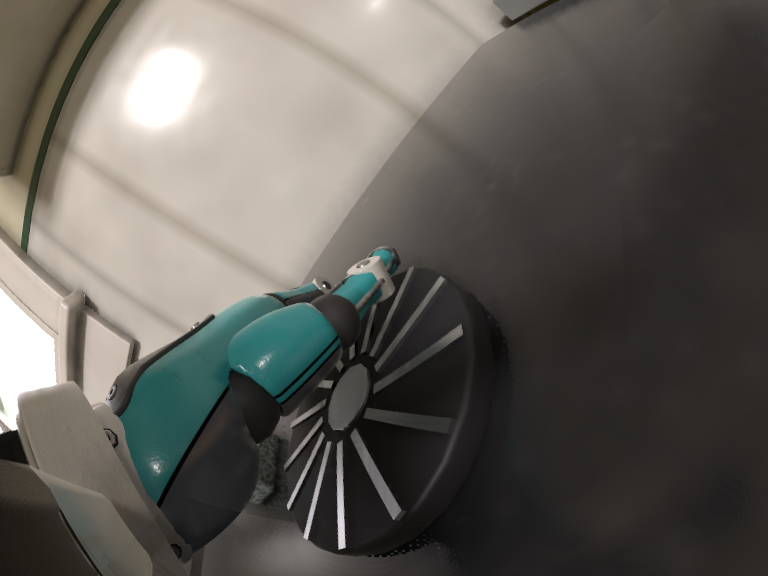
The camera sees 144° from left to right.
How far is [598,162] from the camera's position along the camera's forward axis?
0.064m

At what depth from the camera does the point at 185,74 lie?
0.890 ft

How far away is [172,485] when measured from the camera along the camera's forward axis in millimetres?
30

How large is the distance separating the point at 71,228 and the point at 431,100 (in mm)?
591

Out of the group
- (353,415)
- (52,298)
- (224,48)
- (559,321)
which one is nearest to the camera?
(559,321)

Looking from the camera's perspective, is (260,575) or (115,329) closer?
(260,575)

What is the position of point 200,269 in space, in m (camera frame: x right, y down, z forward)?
(-0.261, -0.026, 0.381)

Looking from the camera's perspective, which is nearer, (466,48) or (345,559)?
(345,559)

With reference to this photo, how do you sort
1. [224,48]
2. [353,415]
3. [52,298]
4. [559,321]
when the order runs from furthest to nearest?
1. [52,298]
2. [224,48]
3. [353,415]
4. [559,321]

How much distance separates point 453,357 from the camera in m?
0.065

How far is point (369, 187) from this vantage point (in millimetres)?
328

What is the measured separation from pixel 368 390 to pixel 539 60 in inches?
7.48

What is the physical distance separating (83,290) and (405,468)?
1.953 feet

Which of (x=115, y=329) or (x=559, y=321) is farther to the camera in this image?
(x=115, y=329)

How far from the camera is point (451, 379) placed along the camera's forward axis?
0.203ft

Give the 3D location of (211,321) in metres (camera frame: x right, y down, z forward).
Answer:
(-0.041, 0.008, 0.065)

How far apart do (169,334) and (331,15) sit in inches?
20.70

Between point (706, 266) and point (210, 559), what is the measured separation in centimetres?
33.0

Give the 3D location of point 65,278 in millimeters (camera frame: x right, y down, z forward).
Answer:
(-559, -17, 326)

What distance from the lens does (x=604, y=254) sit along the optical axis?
0.172ft

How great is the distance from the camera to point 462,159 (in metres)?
0.144

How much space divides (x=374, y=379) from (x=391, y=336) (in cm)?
1.4

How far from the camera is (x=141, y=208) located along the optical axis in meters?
0.327
